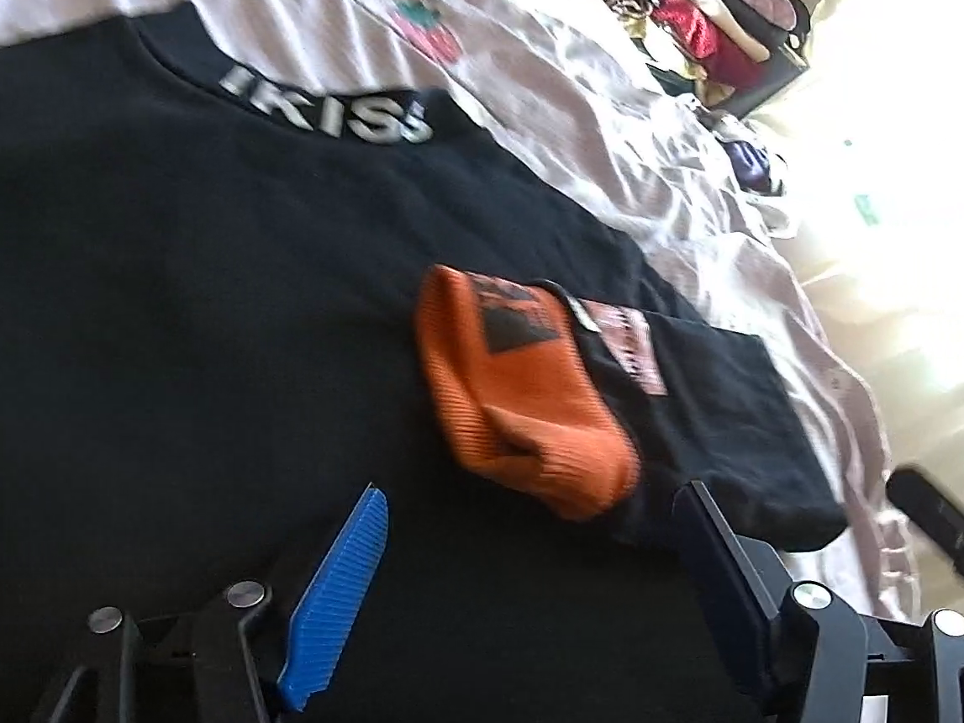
1. What's the physical length of the orange sock?
88mm.
2. For the orange sock and the black garment at (143, 267), whose distance to the camera is larger?
The orange sock.
